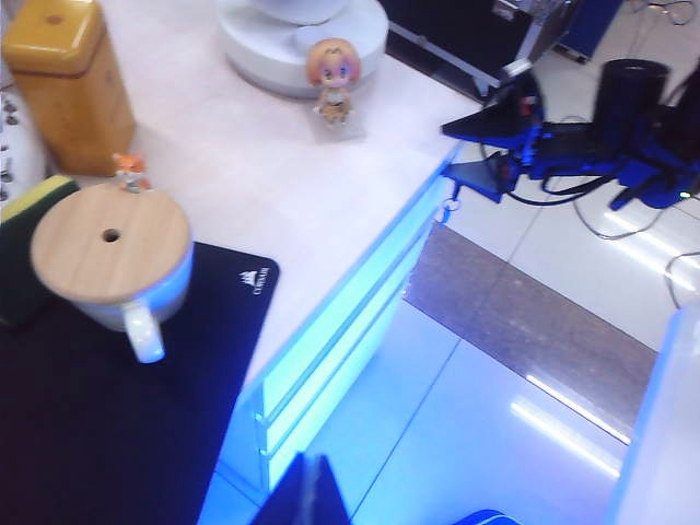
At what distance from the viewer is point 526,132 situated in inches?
19.79

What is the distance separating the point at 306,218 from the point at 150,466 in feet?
0.83

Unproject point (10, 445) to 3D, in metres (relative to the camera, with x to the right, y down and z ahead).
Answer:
(-0.241, 0.126, 0.343)

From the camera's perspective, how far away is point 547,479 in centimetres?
110.6

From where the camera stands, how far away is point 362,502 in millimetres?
1030

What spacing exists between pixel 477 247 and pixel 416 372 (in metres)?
0.45

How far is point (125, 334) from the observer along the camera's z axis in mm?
399

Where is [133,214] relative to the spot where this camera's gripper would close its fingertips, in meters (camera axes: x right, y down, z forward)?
(-0.155, -0.074, 0.270)

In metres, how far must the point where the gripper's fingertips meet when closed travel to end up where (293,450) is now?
0.86

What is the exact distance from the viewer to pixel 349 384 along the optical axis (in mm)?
1106

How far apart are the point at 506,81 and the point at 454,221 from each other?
0.93m

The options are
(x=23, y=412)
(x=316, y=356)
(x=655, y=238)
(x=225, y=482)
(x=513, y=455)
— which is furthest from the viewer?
(x=655, y=238)

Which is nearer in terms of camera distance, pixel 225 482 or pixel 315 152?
pixel 315 152

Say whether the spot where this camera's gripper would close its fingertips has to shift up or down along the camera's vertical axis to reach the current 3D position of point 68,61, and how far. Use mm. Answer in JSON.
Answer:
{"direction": "up", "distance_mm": 193}

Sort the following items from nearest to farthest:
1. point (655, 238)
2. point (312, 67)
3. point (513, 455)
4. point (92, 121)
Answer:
1. point (92, 121)
2. point (312, 67)
3. point (513, 455)
4. point (655, 238)

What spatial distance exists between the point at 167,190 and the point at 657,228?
159.1cm

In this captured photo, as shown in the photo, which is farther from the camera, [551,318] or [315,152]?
[551,318]

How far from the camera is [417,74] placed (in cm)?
64.7

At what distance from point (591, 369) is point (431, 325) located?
16.60 inches

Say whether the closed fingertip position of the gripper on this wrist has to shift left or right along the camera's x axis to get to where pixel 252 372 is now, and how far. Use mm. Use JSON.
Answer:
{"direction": "left", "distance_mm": 77}

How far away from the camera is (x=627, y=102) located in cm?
47.8

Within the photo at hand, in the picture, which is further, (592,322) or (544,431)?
(592,322)

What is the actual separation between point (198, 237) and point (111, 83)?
15.5 centimetres

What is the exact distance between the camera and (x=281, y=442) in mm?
739

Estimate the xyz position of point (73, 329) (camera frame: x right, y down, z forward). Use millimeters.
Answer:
(-225, 52, 394)

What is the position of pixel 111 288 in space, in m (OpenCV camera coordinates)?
(-0.164, 0.016, 0.330)

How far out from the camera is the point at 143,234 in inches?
14.03
